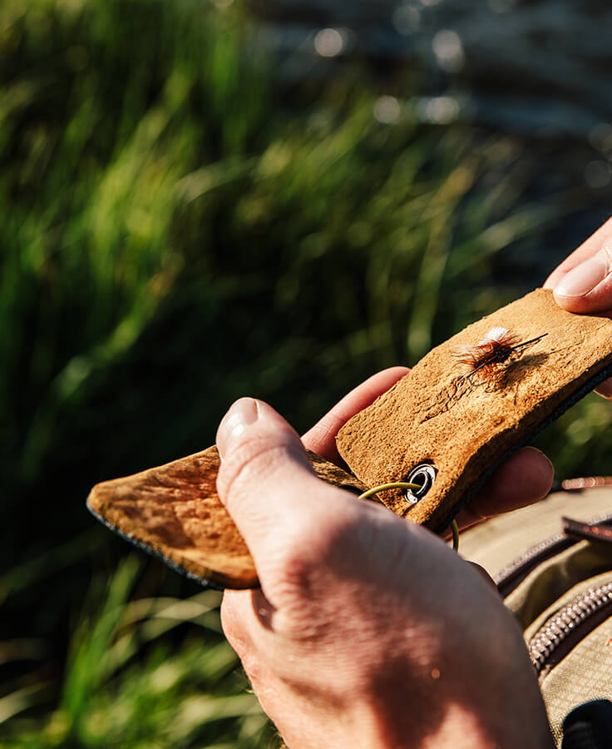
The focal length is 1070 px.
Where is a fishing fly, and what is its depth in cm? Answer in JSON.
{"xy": [491, 354], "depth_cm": 33.6}
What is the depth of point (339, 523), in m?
0.259
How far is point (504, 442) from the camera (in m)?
0.315
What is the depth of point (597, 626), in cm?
31.6
